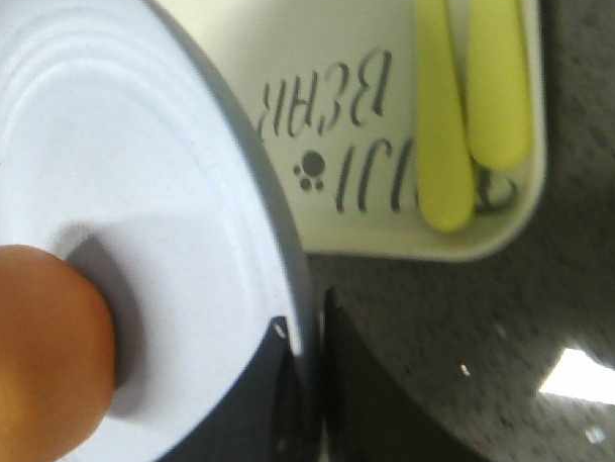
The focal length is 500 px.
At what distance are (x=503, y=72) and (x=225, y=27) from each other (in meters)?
0.173

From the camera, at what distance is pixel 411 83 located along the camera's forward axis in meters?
0.207

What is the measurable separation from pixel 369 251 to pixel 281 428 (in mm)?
151

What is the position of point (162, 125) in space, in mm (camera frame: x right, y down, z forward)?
(-40, -29, 137)

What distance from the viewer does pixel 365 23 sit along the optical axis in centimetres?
22.5

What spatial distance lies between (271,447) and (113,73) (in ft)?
0.388

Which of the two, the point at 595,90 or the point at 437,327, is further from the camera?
the point at 437,327

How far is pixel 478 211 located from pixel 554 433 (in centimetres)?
8.0

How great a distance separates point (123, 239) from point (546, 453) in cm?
16.0

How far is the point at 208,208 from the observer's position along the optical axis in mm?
134

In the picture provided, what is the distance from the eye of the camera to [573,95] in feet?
0.565

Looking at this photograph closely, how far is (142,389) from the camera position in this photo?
0.535 feet

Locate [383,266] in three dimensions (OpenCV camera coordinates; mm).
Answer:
(33, 15, 218)

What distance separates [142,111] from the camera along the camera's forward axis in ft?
0.462

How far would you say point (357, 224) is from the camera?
0.734ft

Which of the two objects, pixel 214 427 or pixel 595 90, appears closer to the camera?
pixel 214 427

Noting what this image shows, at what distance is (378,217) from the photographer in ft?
0.712

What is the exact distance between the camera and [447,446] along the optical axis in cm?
6.6

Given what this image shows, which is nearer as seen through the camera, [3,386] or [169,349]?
[3,386]

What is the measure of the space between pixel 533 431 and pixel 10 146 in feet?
0.704

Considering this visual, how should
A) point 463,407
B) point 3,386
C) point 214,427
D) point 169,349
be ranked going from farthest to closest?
point 463,407 → point 169,349 → point 3,386 → point 214,427

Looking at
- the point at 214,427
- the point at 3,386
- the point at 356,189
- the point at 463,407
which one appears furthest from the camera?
the point at 356,189

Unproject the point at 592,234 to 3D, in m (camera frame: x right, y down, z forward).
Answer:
(0.095, 0.001, 0.168)
